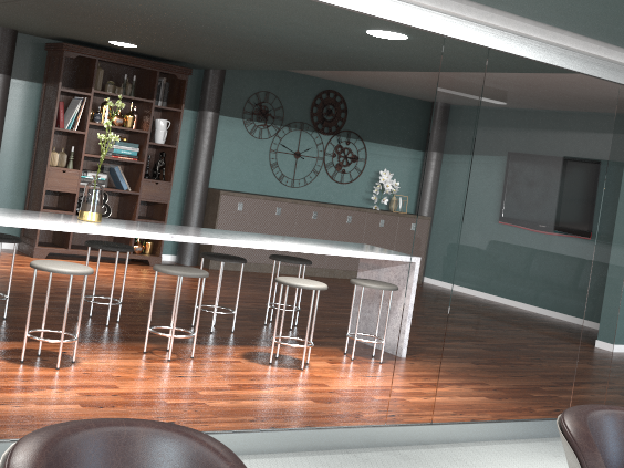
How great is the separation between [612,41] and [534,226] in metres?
0.98

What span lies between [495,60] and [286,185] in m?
6.56

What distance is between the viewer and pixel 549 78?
482 cm

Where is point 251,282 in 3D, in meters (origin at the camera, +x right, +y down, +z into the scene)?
(-0.59, 0.47, 9.60)

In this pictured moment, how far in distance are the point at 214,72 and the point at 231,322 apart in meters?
3.74

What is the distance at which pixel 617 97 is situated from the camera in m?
5.14

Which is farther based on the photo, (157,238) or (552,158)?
(157,238)

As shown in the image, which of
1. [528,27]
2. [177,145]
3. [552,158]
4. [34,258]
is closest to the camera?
[528,27]

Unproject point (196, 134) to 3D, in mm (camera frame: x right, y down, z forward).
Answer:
(-1202, -1036, 10150)

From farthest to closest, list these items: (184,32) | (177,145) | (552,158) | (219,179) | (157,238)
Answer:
(219,179)
(177,145)
(184,32)
(157,238)
(552,158)

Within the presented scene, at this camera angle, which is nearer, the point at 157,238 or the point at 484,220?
the point at 484,220

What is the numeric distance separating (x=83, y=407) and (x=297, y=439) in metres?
0.97

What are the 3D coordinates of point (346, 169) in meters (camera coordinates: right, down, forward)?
(0.41, -0.76, 11.52)

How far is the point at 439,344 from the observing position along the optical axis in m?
4.65

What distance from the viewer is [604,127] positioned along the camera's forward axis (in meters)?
5.11

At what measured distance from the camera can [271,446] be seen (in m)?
4.13

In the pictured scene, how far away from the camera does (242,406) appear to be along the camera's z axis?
15.8ft

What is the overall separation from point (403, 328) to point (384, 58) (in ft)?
9.34

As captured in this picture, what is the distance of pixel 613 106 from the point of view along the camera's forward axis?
16.8 ft

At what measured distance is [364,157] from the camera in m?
11.7

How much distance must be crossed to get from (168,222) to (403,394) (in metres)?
6.10

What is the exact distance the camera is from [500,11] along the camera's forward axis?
4.44 meters

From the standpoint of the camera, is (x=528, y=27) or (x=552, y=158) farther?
(x=552, y=158)
